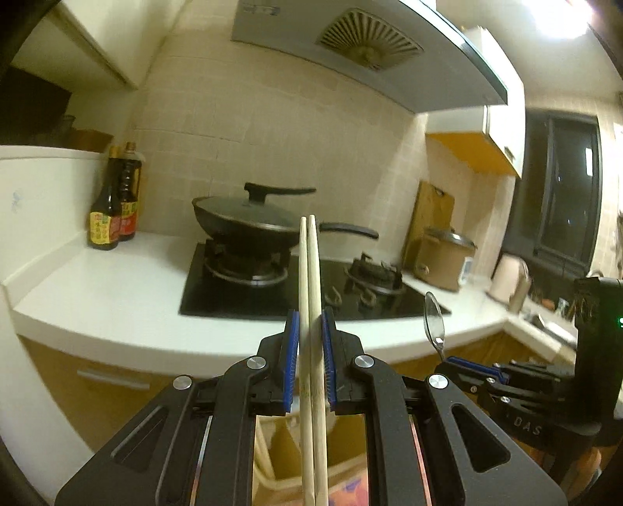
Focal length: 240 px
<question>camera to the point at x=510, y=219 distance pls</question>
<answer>about 125.1 cm</answer>
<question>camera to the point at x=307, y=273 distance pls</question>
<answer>about 14.5 cm</answer>
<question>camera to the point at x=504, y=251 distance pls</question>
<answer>about 126.3 cm</answer>
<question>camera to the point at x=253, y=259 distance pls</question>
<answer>about 57.3 cm</answer>
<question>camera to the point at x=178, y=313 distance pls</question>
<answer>about 34.5 cm</answer>
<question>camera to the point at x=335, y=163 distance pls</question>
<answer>about 88.6 cm</answer>
